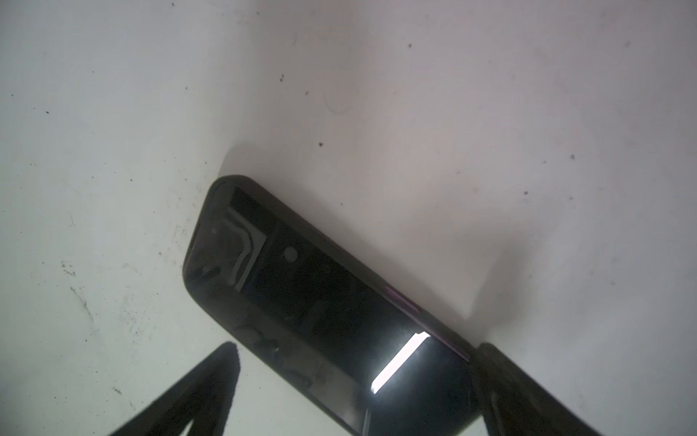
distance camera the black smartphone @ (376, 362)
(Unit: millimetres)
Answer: 112 millimeters
